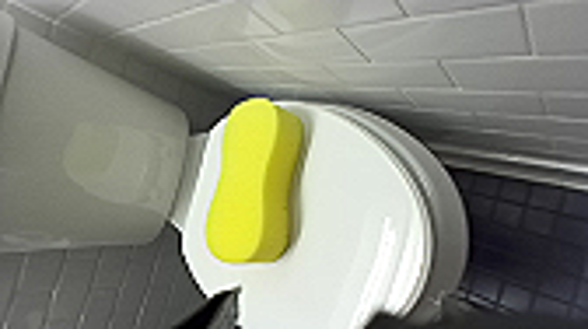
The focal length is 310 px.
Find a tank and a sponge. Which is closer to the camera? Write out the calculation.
Tank: pixel (89, 159), depth ≈ 56.9 cm
Sponge: pixel (253, 180), depth ≈ 42.4 cm
Comparison: 42.4 < 56.9
Closer to the camera: sponge
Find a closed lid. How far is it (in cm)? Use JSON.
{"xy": [351, 236], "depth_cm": 37.5}
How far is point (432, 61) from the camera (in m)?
0.34
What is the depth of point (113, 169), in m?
0.60
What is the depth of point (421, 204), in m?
0.33
